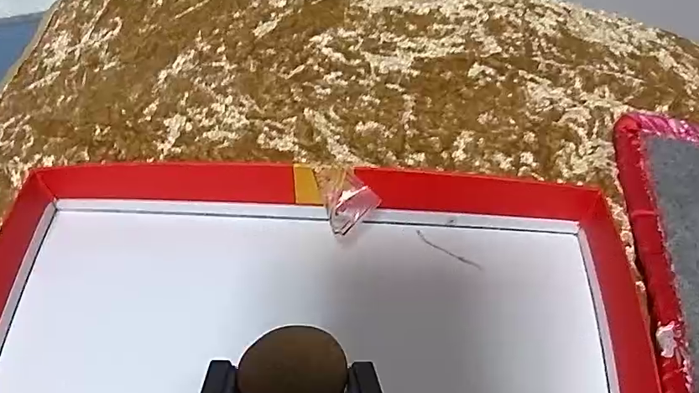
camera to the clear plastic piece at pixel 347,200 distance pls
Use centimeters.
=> 19.8 cm.
